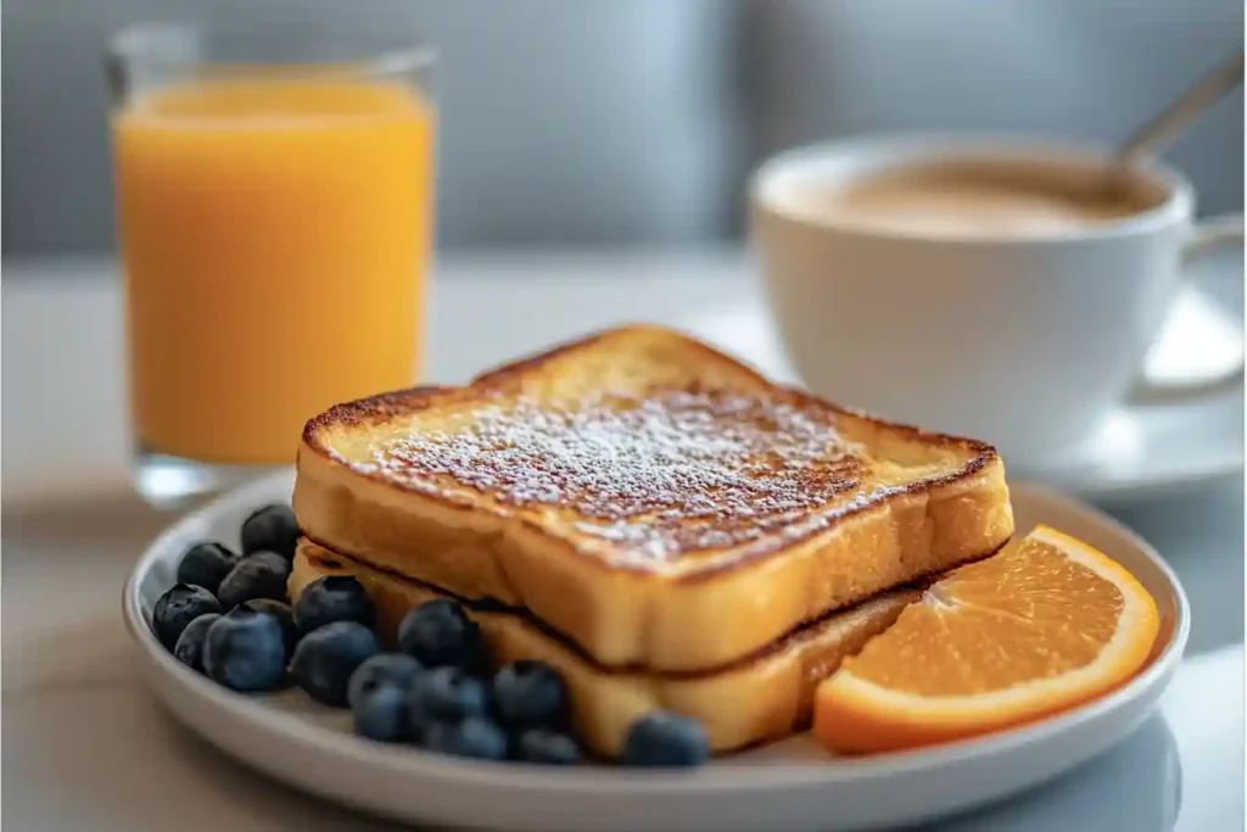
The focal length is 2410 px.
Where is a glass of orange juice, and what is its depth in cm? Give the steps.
Position in the image: (264, 239)
Opposite edges: (227, 481), (295, 37)
Size in pixels = sqrt((295 - 227)^2 + (481 - 37)^2) = 449 px
Physical size: about 11.5 cm
Distance from the camera = focal length * physical size / size in pixels = 2410 * 11.5 / 449 = 61.7 cm
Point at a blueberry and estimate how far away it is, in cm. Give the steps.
Position in the image: (245, 652)
Opposite edges: (214, 621), (277, 683)
Size in pixels = sqrt((277 - 214)^2 + (683 - 621)^2) = 88 px
Physical size: about 1.7 cm
Distance from the camera = focal length * physical size / size in pixels = 2410 * 1.7 / 88 = 46.6 cm
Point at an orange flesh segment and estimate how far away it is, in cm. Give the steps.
Position in the image: (991, 648)
Opposite edges: (815, 724), (1141, 586)
Size in pixels = sqrt((1141 - 815)^2 + (724 - 586)^2) = 354 px
Physical size: about 6.7 cm
Distance from the camera = focal length * physical size / size in pixels = 2410 * 6.7 / 354 = 45.6 cm
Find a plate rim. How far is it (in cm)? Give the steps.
Position in the image: (638, 776)
Opposite edges: (145, 657), (1162, 679)
Size in pixels = sqrt((1162 - 145)^2 + (679 - 657)^2) = 1017 px
Physical size: about 17.7 cm
Distance from the camera = focal length * physical size / size in pixels = 2410 * 17.7 / 1017 = 41.9 cm
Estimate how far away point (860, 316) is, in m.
0.62
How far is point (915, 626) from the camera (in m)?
0.46
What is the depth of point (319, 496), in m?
0.48
